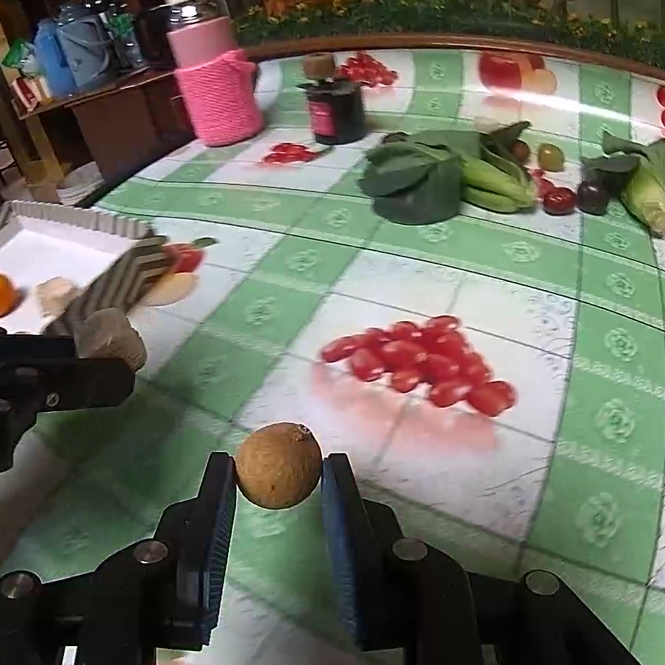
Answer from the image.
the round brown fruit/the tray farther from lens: The tray
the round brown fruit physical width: 23 millimetres
